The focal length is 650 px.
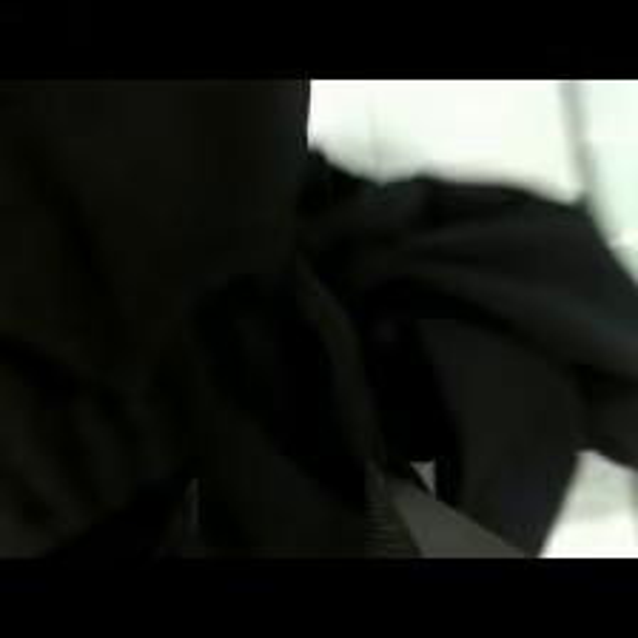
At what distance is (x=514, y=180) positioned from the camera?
30.3 centimetres

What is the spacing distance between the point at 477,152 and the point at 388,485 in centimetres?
19.1

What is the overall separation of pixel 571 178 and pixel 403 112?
0.283 ft

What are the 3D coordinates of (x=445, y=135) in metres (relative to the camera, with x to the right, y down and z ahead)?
(0.077, -0.100, 0.299)

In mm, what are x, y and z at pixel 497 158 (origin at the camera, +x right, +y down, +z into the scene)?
(102, -91, 303)

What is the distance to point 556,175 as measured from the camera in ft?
1.01

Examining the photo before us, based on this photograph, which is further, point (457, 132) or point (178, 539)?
point (457, 132)

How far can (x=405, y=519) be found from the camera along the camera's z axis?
6.21 inches

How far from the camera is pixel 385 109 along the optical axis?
29.5 cm

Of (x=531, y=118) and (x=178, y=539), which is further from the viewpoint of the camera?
(x=531, y=118)

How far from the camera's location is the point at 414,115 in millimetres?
297

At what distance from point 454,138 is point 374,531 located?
196 millimetres

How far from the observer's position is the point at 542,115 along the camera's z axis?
0.30 m

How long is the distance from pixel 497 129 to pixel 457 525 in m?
0.22

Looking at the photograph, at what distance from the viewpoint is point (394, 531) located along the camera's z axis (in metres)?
0.17

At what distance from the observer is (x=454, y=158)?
0.985 feet

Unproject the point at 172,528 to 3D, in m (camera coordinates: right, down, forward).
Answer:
(-0.025, 0.042, 0.159)

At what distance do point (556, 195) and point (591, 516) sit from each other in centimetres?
15.7

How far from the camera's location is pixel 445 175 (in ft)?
0.98

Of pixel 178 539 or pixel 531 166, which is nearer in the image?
pixel 178 539

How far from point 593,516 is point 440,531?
218mm
